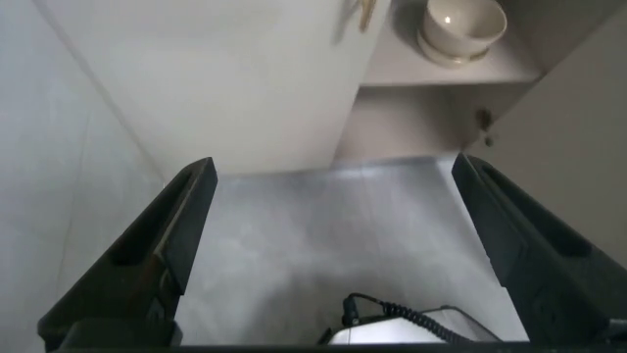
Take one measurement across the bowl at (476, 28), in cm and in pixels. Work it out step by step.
Real span: about 14.2 cm
Opposite edges: (422, 28), (506, 28)
Span in pixels = 506 - 422 = 84 px
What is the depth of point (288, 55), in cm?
44.7
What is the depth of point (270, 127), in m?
0.611
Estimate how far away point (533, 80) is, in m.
0.631
